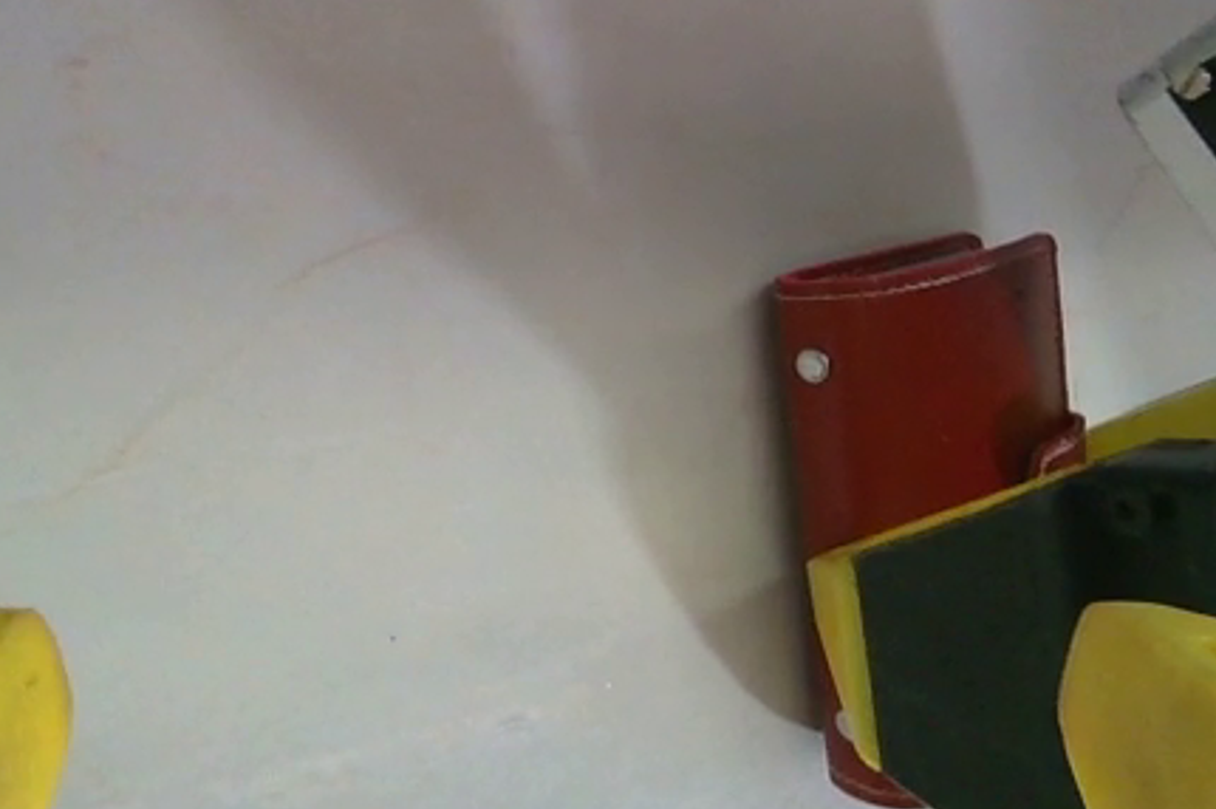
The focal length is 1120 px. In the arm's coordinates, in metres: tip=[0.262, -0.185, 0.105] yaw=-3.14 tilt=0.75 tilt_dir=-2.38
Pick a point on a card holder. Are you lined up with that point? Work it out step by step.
Card holder: pixel (912, 380)
Spot straight below the gripper: (234, 503)
Error right in the image ≈ 0.123 m
Error up in the image ≈ 0.014 m
Image right, in the arm's axes = (cos(yaw), sin(yaw)) = (cos(-3.14), sin(-3.14)) = (-1.000, -0.002)
Image up, in the arm's axes = (-sin(yaw), cos(yaw)) = (0.002, -1.000)
Move = error right * image right + error up * image up = 0.123 * (-1.000, -0.002) + 0.014 * (0.002, -1.000) = (-0.123, -0.014) m
New position = tip + move = (0.262, -0.185) + (-0.123, -0.014) = (0.139, -0.199) m
Distance to move = sqrt((-0.123)^2 + (-0.014)^2) = 0.124 m
Lined up (within 0.02 m)? 0.124 >= 0.02, so no
